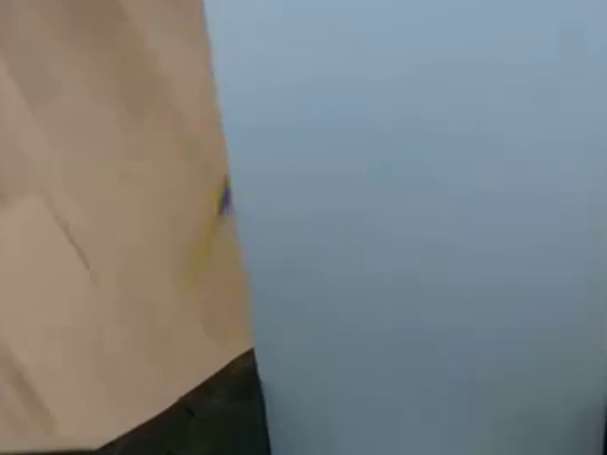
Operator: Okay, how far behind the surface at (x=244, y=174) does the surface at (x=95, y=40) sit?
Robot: Around 137 mm
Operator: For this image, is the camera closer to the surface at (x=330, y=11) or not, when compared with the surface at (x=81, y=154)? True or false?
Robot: True
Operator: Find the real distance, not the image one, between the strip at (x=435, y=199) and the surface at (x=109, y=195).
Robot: Around 160 mm
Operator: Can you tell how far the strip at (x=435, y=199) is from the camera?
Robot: Around 66 mm
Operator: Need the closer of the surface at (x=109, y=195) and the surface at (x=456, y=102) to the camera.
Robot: The surface at (x=456, y=102)
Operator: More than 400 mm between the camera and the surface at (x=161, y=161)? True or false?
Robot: False
